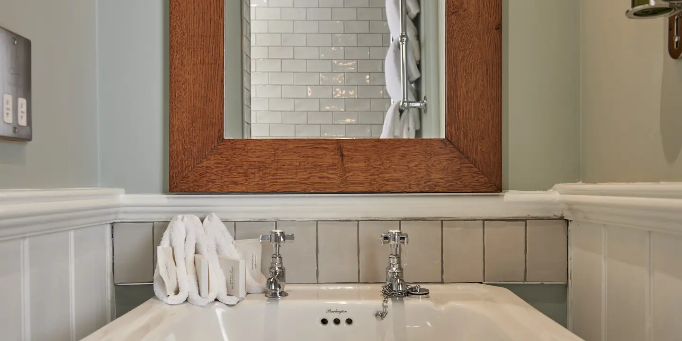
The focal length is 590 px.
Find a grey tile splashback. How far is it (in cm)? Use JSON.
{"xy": [372, 257], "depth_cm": 109.8}
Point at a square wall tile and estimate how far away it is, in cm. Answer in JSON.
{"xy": [546, 251], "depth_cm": 110.1}
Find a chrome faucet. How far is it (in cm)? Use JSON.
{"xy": [276, 264], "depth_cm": 103.3}
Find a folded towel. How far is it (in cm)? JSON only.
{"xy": [179, 257], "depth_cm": 98.7}
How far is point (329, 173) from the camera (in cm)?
109.8
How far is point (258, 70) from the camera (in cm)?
109.5
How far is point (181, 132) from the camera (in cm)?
109.3
